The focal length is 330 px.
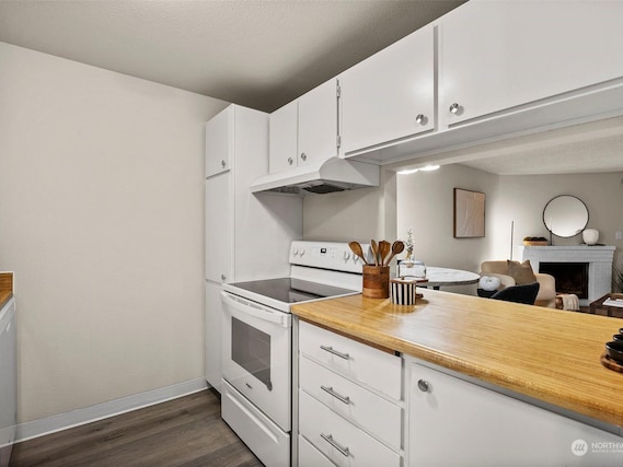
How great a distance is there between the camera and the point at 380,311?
1.47 m

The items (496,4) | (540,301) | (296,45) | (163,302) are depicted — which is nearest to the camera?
(496,4)

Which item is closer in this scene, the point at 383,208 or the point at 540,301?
the point at 540,301

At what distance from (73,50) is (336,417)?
8.32ft

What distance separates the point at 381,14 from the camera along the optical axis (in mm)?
1695

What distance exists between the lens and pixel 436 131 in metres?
1.42

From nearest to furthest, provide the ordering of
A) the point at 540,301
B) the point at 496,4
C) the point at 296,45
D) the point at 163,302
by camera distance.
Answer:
the point at 496,4 < the point at 540,301 < the point at 296,45 < the point at 163,302

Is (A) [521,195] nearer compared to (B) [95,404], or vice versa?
(A) [521,195]

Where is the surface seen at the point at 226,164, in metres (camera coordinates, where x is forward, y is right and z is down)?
(2.32, -0.60, -0.48)

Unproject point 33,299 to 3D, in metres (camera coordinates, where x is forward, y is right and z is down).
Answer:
(2.01, -1.72, 0.41)

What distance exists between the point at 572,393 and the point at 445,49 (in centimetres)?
125

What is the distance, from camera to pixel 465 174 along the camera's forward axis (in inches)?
69.4

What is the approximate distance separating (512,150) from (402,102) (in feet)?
1.76

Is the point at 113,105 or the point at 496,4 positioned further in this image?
the point at 113,105

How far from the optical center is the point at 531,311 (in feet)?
4.72

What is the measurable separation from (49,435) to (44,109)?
2.03m

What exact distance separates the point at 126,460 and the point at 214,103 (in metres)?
2.51

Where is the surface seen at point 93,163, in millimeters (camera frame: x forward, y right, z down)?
(2197, -1468, -471)

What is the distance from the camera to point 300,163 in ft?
6.96

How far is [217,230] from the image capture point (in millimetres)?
2420

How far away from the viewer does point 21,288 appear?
1.97 meters

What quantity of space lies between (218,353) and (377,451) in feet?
5.00

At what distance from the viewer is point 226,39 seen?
1912 millimetres
